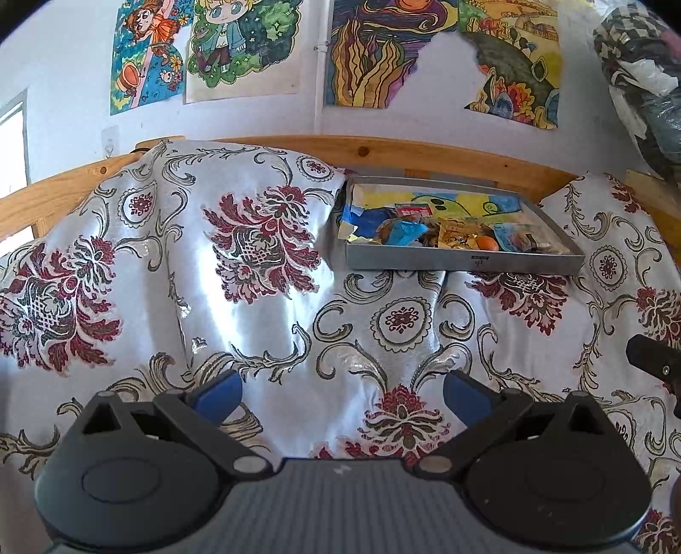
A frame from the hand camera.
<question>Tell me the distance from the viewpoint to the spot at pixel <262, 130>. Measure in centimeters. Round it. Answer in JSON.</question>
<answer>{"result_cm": 58}</answer>
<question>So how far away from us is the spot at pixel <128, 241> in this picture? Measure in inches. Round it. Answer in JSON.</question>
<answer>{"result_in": 12}</answer>
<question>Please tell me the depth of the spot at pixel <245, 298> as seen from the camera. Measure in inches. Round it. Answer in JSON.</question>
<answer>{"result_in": 12}</answer>
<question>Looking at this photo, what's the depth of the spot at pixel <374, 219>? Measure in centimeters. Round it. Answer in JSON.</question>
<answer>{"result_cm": 48}</answer>
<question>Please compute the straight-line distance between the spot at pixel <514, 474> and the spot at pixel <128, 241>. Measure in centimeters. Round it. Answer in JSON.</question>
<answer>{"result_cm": 39}</answer>
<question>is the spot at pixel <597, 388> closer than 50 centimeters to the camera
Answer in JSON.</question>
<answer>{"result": true}</answer>
